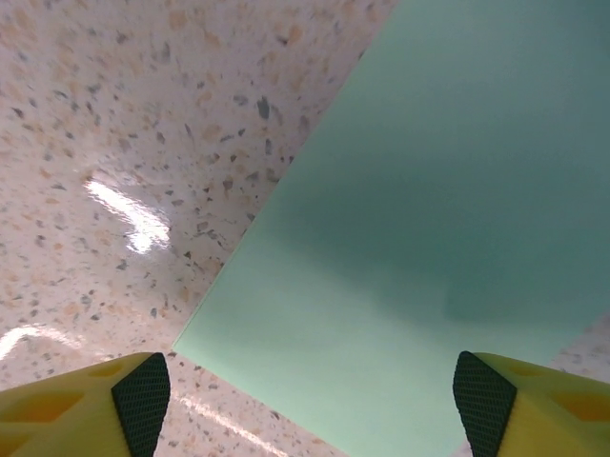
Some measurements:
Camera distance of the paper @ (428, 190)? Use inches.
3.8
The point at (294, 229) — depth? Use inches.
4.0
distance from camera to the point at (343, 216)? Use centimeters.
10.1
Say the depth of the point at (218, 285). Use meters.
0.109
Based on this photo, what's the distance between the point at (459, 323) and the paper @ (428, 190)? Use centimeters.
4.2
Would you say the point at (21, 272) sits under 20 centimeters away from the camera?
Yep
